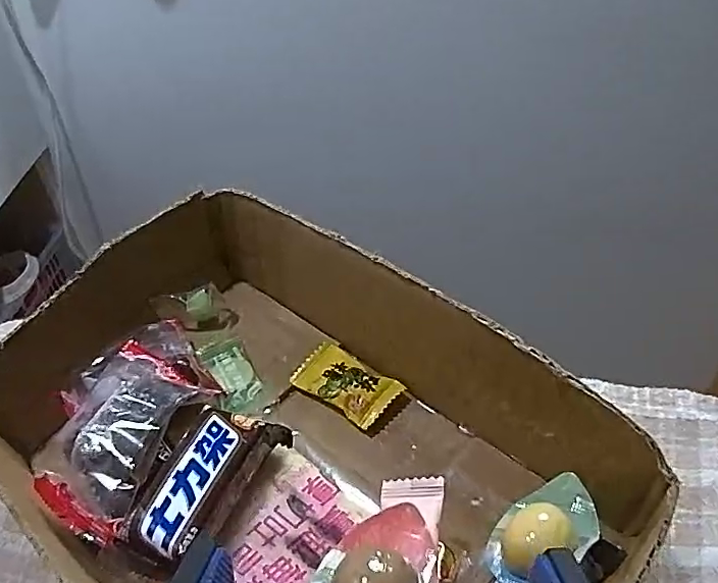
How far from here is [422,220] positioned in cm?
75.9

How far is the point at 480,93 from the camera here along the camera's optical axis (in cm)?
62.5

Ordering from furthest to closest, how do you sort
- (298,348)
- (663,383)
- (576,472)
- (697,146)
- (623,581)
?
(663,383) > (697,146) > (298,348) > (576,472) > (623,581)

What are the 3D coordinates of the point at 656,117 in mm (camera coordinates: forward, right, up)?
(596, 308, 194)

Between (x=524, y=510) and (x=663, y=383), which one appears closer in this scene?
(x=524, y=510)

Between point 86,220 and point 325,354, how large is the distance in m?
0.68

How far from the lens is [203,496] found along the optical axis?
0.20 meters

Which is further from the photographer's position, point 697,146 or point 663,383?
point 663,383

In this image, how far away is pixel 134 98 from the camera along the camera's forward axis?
0.69 meters

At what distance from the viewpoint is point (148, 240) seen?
29.6cm

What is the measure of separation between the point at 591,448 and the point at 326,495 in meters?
0.10

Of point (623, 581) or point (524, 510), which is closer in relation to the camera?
point (623, 581)

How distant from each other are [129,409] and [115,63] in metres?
0.57

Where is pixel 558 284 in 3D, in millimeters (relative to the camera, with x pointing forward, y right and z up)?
(790, 257, 14)

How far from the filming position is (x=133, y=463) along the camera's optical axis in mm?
213

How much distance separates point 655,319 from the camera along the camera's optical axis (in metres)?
0.80

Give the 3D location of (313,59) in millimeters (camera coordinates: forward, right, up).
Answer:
(630, -48, 246)

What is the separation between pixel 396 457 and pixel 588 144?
0.50 m

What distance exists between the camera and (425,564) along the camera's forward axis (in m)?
0.18

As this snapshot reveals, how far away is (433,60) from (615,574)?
21.02 inches

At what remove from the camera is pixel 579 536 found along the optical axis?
0.638 feet

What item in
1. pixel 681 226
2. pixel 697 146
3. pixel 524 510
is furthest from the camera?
pixel 681 226

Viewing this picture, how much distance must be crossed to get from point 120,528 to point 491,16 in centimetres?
54.8
